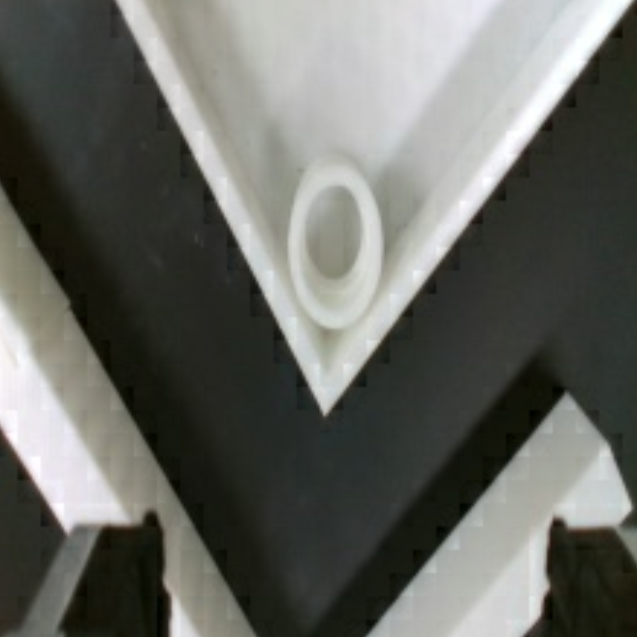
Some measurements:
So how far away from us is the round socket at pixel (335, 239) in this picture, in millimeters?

182 millimeters, roughly.

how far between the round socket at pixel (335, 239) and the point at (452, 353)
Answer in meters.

The distance is about 0.057 meters.

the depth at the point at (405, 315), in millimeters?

Around 190 millimeters.

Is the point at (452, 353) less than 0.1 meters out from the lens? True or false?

False

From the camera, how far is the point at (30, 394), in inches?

It's 6.3 inches away.

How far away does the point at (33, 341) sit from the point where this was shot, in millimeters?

That's 161 millimeters.

